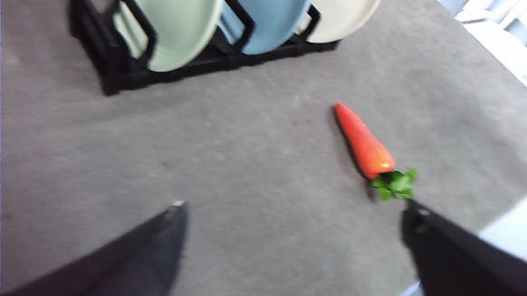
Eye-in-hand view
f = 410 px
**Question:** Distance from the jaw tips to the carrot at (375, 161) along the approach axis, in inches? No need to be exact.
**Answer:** I'd say 15 in.

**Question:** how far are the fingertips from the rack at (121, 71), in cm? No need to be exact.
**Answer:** Looks like 42 cm.

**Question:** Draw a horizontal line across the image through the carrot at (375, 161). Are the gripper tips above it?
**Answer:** No.

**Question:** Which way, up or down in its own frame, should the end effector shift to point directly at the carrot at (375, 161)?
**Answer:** Move the gripper down.

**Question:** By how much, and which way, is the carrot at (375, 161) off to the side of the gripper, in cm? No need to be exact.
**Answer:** Estimate: 10 cm to the right.

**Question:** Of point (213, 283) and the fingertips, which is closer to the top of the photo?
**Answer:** The fingertips are closer to the top edge than point (213, 283).

